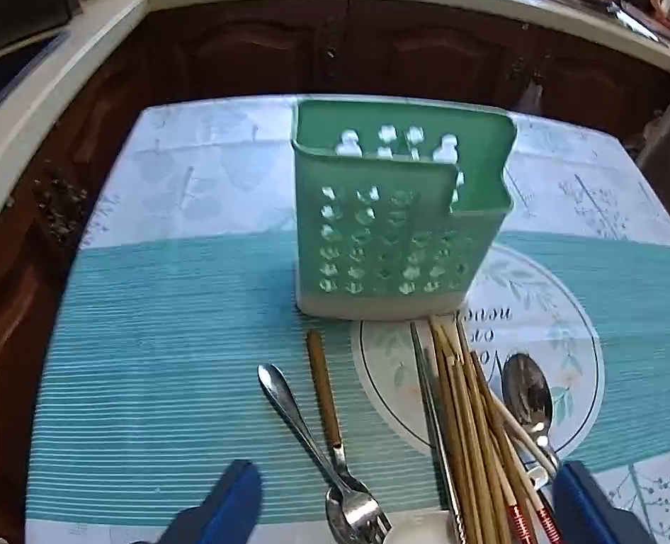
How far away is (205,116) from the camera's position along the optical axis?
48.2 cm

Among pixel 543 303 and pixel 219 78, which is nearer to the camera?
pixel 543 303

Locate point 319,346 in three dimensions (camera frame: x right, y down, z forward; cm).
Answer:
(-1.1, 4.9, 29.1)

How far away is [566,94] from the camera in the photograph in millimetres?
793

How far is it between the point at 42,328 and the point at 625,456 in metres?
0.565

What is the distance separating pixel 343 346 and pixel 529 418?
0.450ft

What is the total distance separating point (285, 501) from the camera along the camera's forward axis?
231mm

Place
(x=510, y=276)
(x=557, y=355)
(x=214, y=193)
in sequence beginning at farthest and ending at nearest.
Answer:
(x=214, y=193) > (x=510, y=276) > (x=557, y=355)

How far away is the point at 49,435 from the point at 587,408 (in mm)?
396

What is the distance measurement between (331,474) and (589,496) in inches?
7.20

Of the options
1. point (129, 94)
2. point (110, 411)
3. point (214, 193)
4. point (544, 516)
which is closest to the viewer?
point (544, 516)

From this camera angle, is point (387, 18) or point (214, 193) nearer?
point (214, 193)

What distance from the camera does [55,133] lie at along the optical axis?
16.37 inches

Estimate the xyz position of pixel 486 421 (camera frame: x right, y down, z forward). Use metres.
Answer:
(0.094, 0.092, 0.248)

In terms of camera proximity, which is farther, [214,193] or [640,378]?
[214,193]

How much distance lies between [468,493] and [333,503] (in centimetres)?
8.2

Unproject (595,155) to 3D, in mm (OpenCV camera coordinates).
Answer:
(337, -172, 497)

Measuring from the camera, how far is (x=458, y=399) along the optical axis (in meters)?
0.259

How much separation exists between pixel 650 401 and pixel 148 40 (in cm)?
89.2

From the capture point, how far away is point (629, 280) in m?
0.358

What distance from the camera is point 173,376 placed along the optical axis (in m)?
0.280

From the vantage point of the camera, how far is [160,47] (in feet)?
2.244

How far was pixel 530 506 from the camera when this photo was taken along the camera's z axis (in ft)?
0.722
